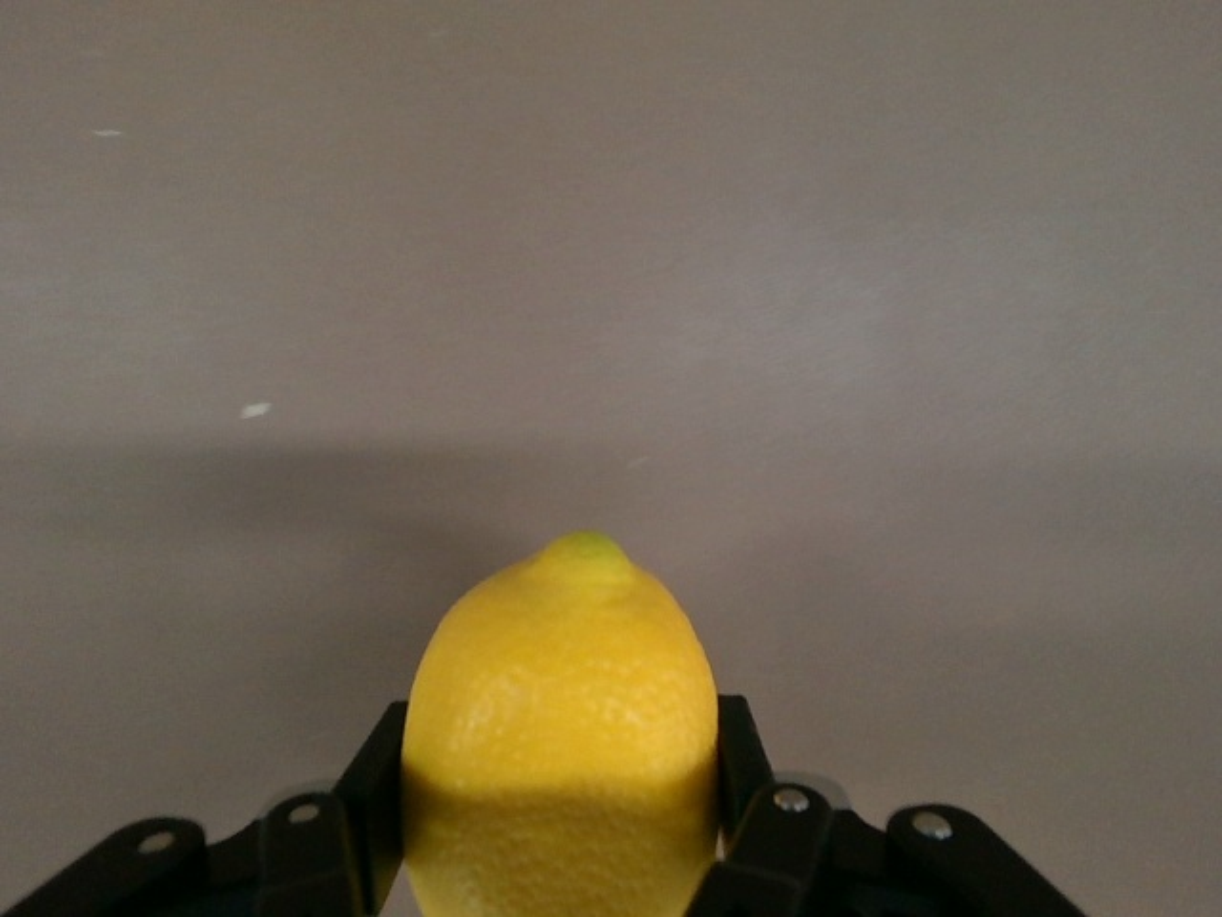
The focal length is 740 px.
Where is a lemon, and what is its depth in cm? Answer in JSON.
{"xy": [562, 730], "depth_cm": 12.2}
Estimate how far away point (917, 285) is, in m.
0.251
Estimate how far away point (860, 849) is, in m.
0.108
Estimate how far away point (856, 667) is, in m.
0.261
